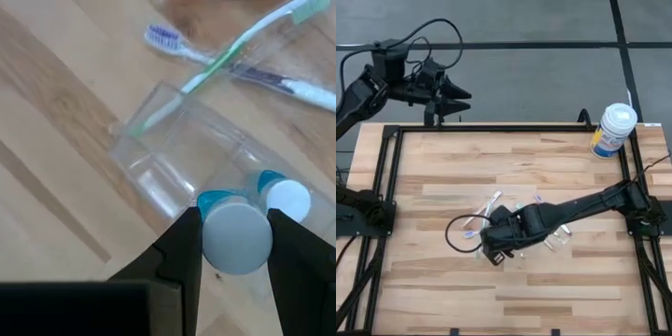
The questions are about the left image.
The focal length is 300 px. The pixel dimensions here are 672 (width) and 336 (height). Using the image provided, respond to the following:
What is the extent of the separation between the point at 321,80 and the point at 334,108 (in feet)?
0.08

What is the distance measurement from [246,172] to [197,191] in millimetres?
43

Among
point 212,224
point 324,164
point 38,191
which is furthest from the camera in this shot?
point 38,191

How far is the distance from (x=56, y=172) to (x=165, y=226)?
4.22 inches

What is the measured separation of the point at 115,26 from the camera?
10.25 inches

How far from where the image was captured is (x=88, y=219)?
0.27m

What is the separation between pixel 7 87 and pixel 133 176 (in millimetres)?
139

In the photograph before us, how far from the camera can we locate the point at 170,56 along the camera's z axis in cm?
25.0

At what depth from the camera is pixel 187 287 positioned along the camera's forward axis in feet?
0.22

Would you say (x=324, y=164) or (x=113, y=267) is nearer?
(x=324, y=164)

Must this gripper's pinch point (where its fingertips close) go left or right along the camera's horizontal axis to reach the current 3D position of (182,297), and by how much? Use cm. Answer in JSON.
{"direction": "left", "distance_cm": 2.1}

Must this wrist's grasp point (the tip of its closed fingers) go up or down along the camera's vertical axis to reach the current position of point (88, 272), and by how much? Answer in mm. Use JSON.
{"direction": "down", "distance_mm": 73}

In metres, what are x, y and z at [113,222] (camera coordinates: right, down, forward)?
(-0.046, 0.047, 0.268)

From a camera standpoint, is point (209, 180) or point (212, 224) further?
point (209, 180)

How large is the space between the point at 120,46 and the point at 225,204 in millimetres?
213

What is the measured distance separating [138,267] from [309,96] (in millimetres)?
205

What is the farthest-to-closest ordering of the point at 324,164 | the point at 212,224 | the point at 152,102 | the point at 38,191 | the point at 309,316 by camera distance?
the point at 38,191
the point at 152,102
the point at 324,164
the point at 212,224
the point at 309,316

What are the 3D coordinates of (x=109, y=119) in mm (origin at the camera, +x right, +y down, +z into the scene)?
(-48, -41, 264)

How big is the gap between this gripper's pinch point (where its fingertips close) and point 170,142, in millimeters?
153

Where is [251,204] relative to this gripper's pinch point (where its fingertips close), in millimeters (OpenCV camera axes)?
(1, -8, -18)

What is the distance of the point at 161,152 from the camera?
255mm

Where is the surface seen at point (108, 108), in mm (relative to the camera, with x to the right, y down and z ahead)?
(-49, -51, 264)

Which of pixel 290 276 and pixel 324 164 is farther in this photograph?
pixel 324 164

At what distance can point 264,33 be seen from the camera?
0.759ft

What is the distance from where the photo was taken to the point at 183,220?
0.307 feet

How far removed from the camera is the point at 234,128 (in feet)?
0.79

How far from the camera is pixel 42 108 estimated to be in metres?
0.28
